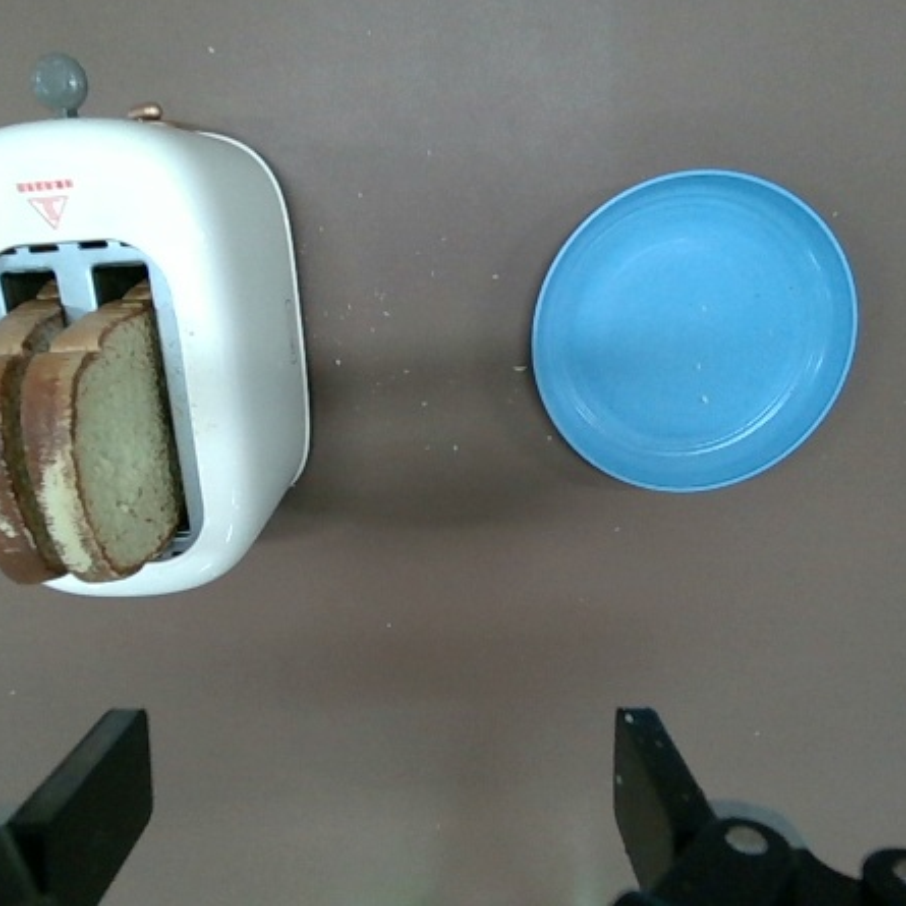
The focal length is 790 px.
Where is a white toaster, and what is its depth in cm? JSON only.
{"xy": [235, 275], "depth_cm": 35.9}
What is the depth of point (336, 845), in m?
0.621
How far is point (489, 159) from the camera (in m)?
0.477
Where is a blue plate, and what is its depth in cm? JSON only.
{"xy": [697, 328], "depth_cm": 49.8}
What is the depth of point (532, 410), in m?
0.519
